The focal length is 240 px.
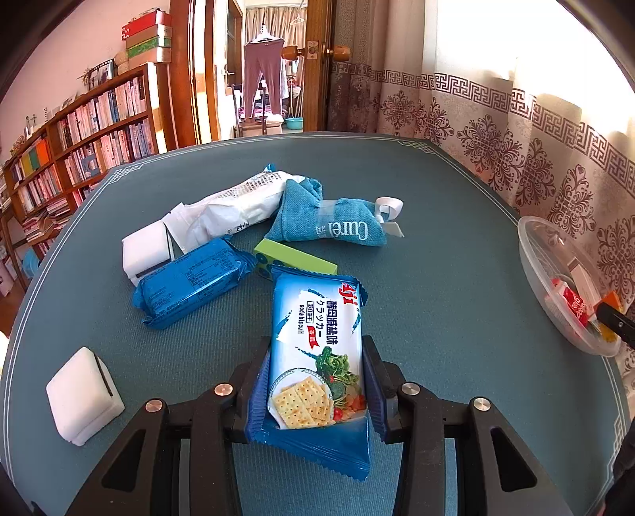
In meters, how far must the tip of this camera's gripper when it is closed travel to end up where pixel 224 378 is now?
0.064

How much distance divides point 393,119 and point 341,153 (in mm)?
487

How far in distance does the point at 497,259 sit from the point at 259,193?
259mm

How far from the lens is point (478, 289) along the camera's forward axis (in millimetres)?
192

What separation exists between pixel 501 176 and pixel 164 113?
1422 millimetres

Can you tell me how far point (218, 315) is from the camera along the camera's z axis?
0.540 ft

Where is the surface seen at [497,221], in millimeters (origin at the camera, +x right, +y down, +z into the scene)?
(260, -85, 280)

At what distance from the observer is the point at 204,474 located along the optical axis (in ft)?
0.134

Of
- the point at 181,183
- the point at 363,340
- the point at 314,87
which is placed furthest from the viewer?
the point at 314,87

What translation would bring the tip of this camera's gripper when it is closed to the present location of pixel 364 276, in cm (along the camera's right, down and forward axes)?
(3.6, -3.7, 6.5)

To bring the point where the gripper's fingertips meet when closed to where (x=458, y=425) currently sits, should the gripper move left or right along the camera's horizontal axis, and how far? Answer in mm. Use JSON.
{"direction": "right", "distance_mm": 47}

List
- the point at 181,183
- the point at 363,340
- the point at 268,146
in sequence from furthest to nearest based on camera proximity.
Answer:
the point at 268,146 → the point at 181,183 → the point at 363,340

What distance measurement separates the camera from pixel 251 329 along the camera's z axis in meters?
0.159

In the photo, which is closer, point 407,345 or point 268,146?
point 407,345

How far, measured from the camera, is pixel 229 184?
0.289 metres

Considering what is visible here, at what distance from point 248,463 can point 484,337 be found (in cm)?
18.8

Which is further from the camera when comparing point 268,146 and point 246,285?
point 268,146

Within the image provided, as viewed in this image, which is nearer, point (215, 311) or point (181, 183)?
point (215, 311)

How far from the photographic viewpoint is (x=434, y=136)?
0.474m

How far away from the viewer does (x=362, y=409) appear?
0.092 metres

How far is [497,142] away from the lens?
363 mm

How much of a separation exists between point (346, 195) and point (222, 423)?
0.875 feet

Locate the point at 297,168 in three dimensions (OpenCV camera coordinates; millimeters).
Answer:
(-32, -158, 323)

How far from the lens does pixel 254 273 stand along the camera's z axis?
0.192 meters

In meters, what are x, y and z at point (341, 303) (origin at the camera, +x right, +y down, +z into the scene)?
(0.011, 0.012, 0.123)

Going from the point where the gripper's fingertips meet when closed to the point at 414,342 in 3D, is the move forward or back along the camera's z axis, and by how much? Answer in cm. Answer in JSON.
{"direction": "forward", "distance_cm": 2.7}

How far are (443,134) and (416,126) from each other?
0.606ft
